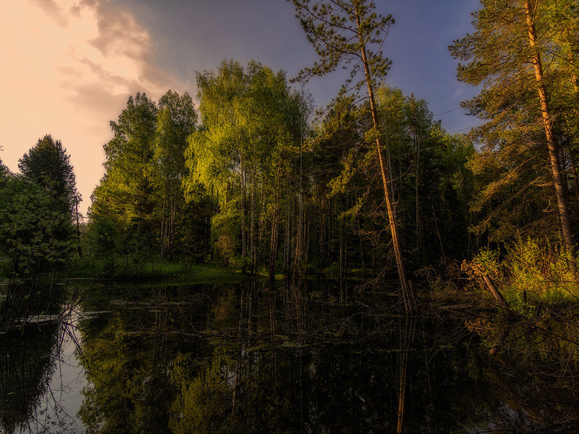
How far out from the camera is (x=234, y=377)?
13.2 ft

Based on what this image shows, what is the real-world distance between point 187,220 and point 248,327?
21.0 meters

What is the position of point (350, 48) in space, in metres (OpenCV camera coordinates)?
(1.86, -5.11, 8.19)

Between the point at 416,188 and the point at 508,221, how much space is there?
37.6 ft

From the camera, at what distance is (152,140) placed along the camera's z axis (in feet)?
83.7

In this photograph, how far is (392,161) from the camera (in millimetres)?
19771

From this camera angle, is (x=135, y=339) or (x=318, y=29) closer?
(x=135, y=339)

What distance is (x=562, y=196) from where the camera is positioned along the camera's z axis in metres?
8.65

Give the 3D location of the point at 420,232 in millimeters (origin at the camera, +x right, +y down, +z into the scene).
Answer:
(10192, 1226, 20664)

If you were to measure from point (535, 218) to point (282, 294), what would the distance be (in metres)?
21.6

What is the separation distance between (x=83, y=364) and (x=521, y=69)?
14.6 metres

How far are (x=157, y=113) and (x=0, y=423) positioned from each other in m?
28.8

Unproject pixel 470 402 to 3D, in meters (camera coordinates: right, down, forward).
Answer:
(2.22, 2.28, 3.25)

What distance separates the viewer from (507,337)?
5.82 metres

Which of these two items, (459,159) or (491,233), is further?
(459,159)

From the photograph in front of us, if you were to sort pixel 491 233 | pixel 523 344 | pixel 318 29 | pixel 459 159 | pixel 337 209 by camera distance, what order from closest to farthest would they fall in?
pixel 523 344, pixel 318 29, pixel 491 233, pixel 337 209, pixel 459 159

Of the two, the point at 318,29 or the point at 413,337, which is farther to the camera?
the point at 318,29

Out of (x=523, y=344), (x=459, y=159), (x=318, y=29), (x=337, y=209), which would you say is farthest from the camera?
(x=459, y=159)

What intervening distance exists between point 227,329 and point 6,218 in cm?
582

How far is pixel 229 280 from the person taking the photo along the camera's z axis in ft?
61.0

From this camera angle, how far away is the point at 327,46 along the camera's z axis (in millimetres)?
8123

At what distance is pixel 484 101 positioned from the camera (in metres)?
9.66

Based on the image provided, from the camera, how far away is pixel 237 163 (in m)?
19.0
